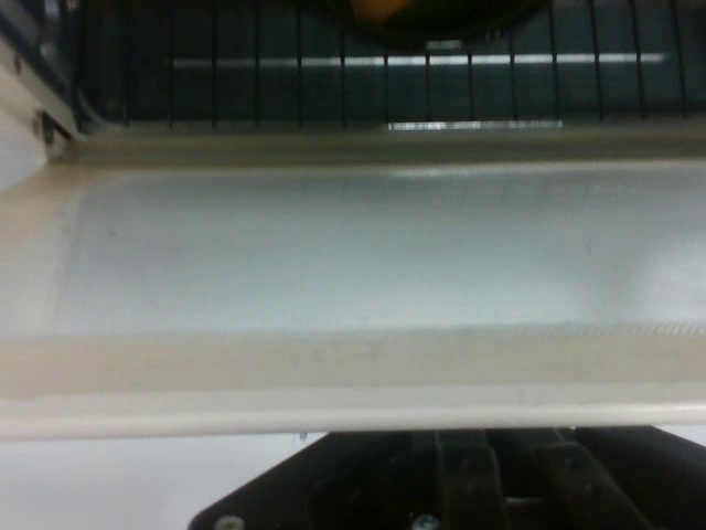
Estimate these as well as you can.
Find out if the spot at column 658, row 22 is farther than 70 cm from the camera nope
What's the camera depth reading for the spot at column 517, row 220? I need it in cm. No need to be exact. 38 cm
Find the distance between the spot at column 84, row 470 and the camera. I need it in cm. No need to be exact. 35 cm
Does the gap between the lens and the spot at column 102, row 501 exceed 50 cm? nope
If I drew a straight line from the spot at column 102, row 501 to the spot at column 84, row 470, how long would it be? I need it in cm. No need to be exact. 2 cm
